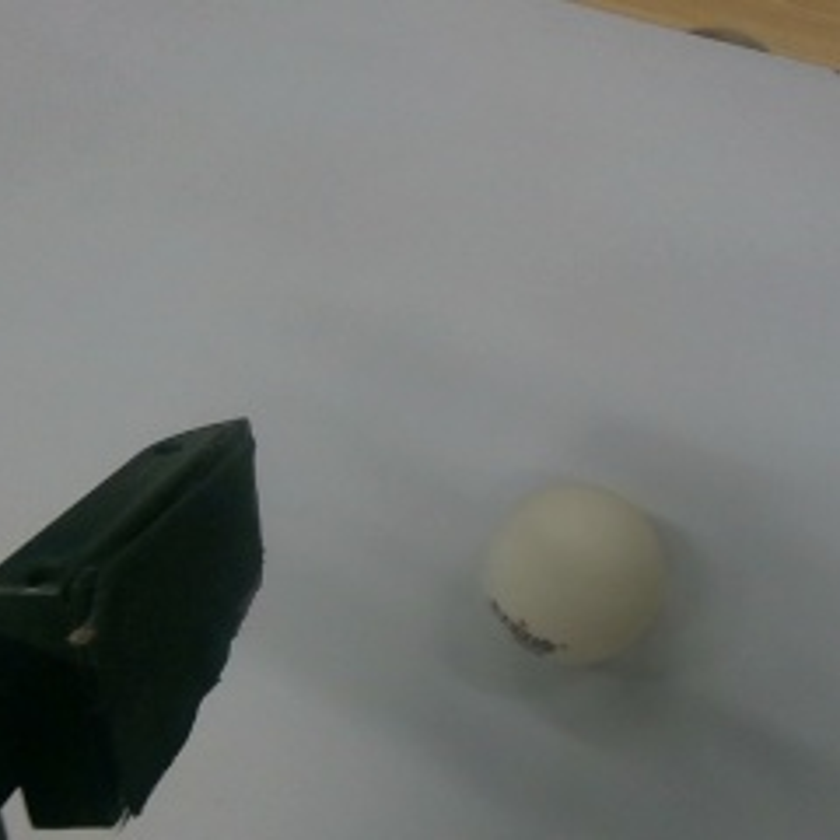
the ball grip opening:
3.7 cm
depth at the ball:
15.5 cm
